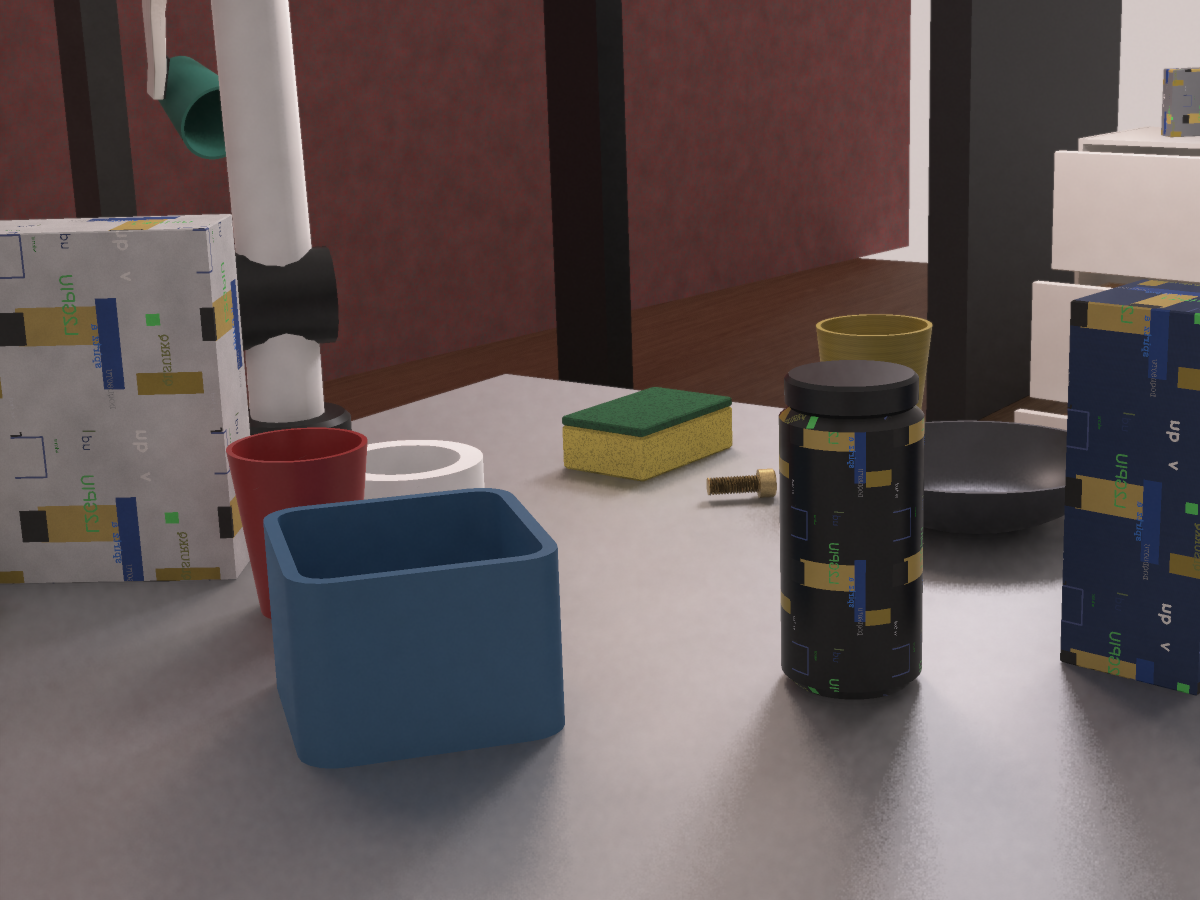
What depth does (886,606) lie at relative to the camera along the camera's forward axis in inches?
33.76

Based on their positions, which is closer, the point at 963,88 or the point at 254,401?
the point at 254,401

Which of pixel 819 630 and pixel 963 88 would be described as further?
pixel 963 88

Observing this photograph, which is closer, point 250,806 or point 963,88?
point 250,806

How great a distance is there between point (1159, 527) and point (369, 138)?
3.81 metres

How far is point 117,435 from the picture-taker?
3.472ft

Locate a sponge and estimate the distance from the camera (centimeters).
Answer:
(647, 433), 124.6 centimeters

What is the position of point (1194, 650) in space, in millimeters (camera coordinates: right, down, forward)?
(274, 92, 858)

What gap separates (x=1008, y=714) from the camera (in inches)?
33.46

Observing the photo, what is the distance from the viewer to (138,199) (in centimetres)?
404.9

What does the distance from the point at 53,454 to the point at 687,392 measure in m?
0.47

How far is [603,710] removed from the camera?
0.87 m

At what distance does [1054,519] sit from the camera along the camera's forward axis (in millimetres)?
1104

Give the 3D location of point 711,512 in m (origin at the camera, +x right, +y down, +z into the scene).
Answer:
(0.071, 0.040, 1.178)

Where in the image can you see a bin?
(414, 627)

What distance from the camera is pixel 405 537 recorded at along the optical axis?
92.4 centimetres

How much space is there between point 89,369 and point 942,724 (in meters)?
0.52

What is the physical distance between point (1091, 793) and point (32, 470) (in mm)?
619

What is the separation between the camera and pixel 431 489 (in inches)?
46.94
